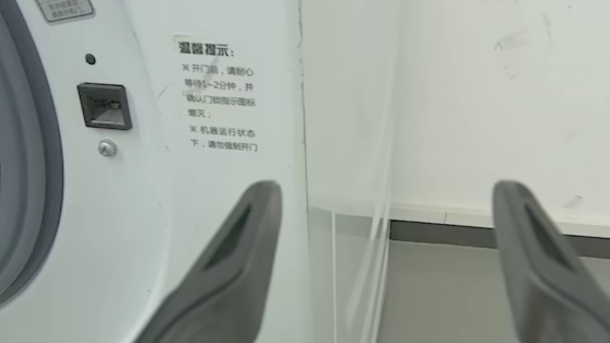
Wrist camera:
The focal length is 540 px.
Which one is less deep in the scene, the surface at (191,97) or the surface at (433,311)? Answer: the surface at (191,97)
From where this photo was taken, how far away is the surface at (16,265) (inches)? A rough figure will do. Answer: 13 inches
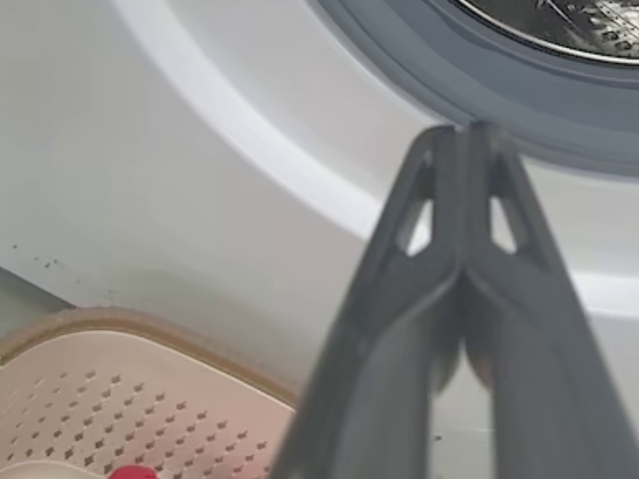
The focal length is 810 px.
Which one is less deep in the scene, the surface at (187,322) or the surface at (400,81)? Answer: the surface at (400,81)
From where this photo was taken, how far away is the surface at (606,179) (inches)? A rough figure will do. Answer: 15 inches
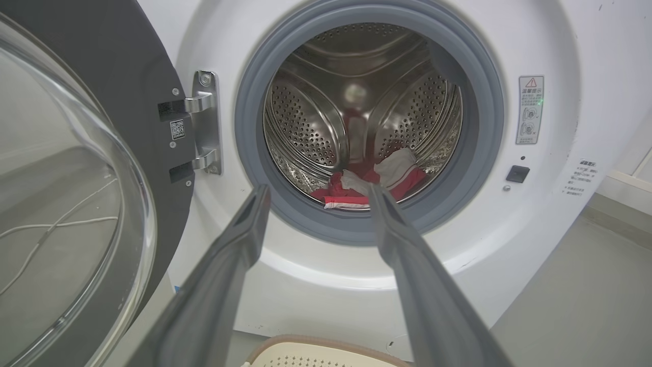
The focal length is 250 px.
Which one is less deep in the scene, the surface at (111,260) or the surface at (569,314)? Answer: the surface at (111,260)
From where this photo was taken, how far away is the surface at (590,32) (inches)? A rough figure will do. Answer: 9 inches
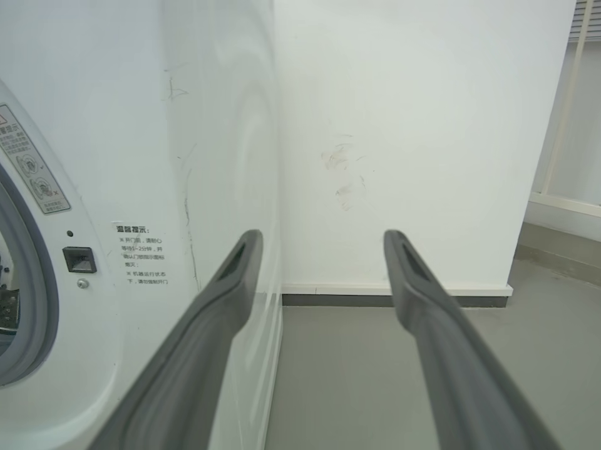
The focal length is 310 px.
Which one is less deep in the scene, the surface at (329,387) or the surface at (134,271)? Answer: the surface at (134,271)
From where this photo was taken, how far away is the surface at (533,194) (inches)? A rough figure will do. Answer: 48 inches
